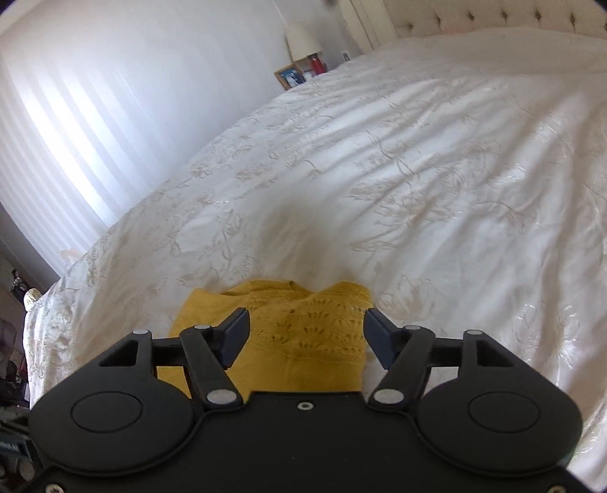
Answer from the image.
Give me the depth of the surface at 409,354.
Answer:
0.076 m
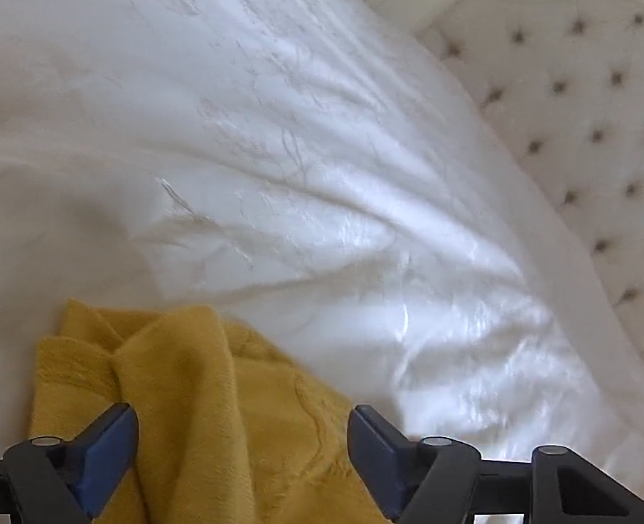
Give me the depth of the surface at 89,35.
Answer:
0.277 m
